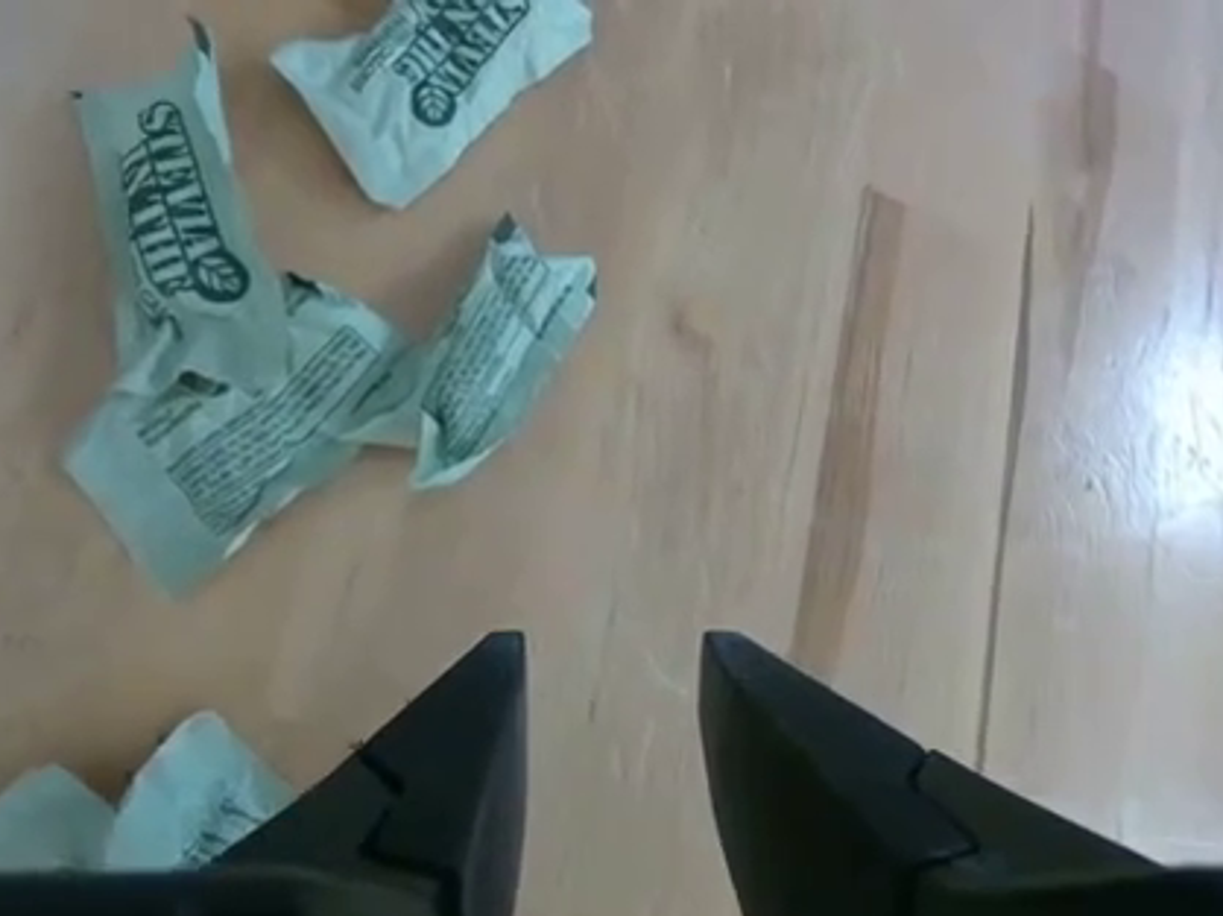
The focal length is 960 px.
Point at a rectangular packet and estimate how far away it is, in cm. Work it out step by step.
Pixel: (194, 279)
Edges: (104, 226), (243, 203)
Apparent size = √((243 - 104)² + (226 - 203)²) = 141 px
Physical size ≈ 2.1 cm
Distance = focal length × physical size / apparent size = 960 × 2.1 / 141 = 14.3 cm
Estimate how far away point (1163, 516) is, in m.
0.211
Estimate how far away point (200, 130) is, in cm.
14.3
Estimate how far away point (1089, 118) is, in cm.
22.9
